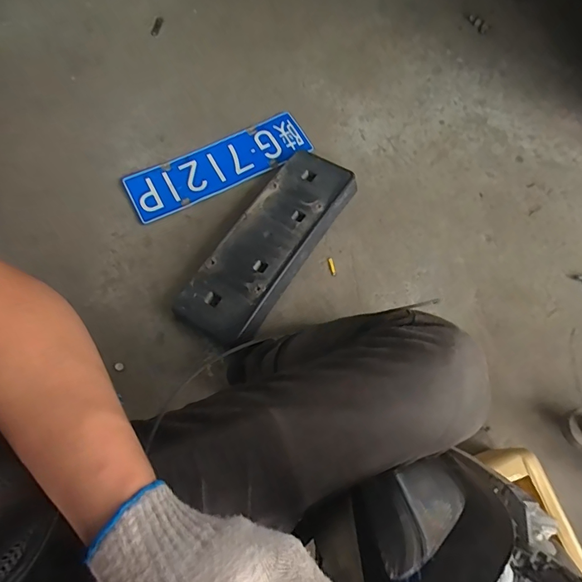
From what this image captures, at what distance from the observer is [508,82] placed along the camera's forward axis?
3.631 feet

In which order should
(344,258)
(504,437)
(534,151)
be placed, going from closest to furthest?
(504,437), (344,258), (534,151)

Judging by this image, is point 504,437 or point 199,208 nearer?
point 504,437

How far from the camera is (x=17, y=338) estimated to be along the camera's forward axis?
0.263 meters

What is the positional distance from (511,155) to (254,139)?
24.44 inches

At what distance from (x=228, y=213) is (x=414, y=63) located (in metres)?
0.677

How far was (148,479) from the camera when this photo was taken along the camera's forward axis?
0.763 feet

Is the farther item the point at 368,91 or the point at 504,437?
the point at 368,91

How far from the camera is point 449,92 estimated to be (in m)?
1.097

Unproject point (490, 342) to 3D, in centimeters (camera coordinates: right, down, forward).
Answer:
(39.2, 10.0, 81.8)

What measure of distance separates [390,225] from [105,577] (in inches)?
32.71

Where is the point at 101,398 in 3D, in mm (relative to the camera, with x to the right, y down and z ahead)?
(-116, 66, 254)

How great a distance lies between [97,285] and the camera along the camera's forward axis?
0.860m

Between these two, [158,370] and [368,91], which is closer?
[158,370]

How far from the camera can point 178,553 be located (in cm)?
19.7

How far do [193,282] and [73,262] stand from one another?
11.74 inches

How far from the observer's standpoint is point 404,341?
1.211 ft

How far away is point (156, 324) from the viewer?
0.835 meters

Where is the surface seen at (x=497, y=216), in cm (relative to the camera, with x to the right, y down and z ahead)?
(46.6, -16.8, 93.7)

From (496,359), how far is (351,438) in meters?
0.591

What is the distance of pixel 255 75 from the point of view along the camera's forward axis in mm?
1085

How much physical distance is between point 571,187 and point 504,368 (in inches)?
19.27

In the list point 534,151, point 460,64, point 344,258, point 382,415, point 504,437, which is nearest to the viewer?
point 382,415
